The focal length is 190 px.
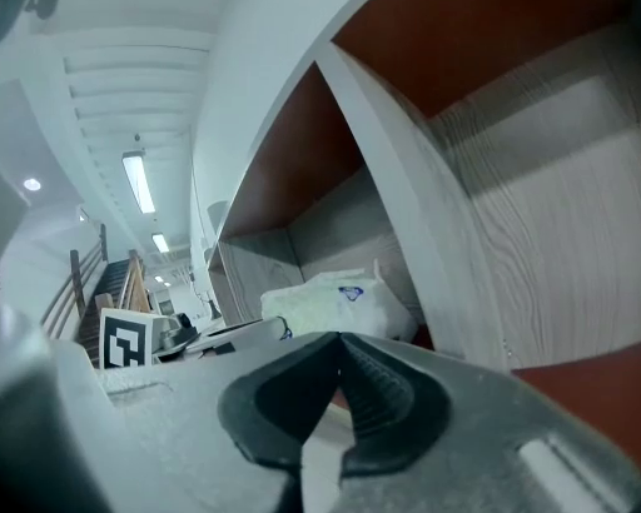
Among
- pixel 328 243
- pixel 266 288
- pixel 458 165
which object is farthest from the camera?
pixel 266 288

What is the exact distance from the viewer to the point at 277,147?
12.9 centimetres

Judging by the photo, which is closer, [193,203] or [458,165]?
[458,165]

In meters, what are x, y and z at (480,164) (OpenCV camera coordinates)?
(0.132, -0.075, 0.114)

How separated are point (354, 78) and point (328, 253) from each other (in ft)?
0.815

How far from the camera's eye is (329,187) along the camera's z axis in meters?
0.238

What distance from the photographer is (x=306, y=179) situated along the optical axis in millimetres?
198

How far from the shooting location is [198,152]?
3.826 ft

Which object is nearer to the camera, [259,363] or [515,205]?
[259,363]

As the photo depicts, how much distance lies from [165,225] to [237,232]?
13.012 ft

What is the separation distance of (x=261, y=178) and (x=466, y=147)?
0.189 m

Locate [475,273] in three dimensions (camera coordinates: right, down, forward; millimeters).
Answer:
(78, 10, 79)

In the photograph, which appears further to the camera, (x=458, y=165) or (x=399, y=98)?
(x=458, y=165)

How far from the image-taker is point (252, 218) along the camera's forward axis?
0.260 metres

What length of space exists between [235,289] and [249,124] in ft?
1.388

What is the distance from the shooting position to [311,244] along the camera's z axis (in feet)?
1.057

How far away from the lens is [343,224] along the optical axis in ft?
0.828

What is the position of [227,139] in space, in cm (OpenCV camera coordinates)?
(-35.6, -42.2, 59.4)

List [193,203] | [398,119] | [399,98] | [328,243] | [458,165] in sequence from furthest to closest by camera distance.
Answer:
1. [193,203]
2. [328,243]
3. [458,165]
4. [399,98]
5. [398,119]

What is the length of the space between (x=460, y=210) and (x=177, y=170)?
2.906 metres

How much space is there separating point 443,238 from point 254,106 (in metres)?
0.538

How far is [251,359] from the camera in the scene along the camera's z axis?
78mm

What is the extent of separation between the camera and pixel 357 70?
58mm
